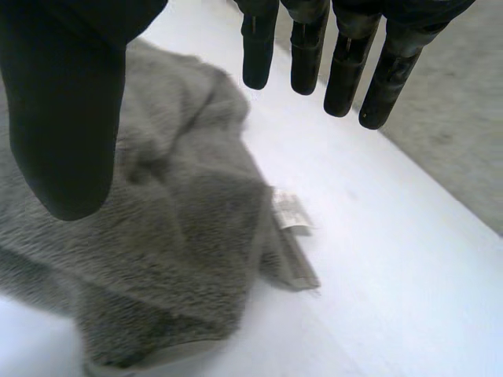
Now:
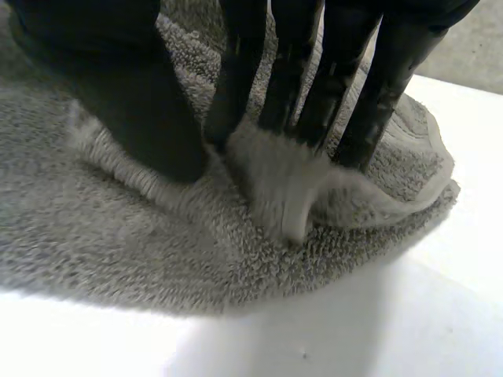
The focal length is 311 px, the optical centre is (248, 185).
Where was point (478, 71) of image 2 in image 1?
[396, 128]
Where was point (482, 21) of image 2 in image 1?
[411, 93]
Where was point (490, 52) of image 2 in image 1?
[407, 117]
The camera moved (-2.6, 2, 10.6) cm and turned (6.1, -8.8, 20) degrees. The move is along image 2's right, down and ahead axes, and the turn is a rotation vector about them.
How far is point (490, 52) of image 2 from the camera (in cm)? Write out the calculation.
Match in image 1: (407, 117)
Lens distortion: small
Corrected for the turn = (407, 117) rotated by (-6.1, 8.8, -20) degrees = (436, 85)
Parallax in x = 436 − 490 = -54 px
Pixels from centre = 436 − 248 = 188 px
Depth = (focal length × move right − pixels from centre × move ahead) / parallax = (311 × (-2.6) − 188 × 10.6) / (-54) = (-808.6 − 1992.8) / (-54) = -2801.4 / (-54) = 51.9 cm
